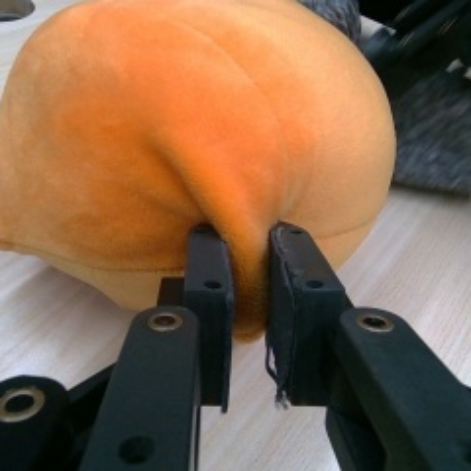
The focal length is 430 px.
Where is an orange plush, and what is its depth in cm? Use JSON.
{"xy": [185, 148], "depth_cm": 9.0}
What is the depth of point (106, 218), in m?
0.10
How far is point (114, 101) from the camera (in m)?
0.09
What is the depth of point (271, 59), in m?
0.09
